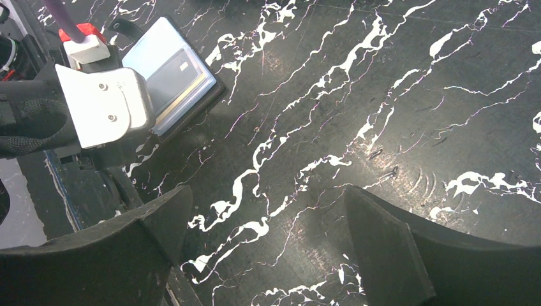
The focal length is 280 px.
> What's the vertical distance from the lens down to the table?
262mm
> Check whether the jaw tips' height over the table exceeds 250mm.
no
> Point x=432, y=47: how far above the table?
0mm
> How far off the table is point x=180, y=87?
16mm
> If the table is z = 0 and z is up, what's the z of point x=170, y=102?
16mm
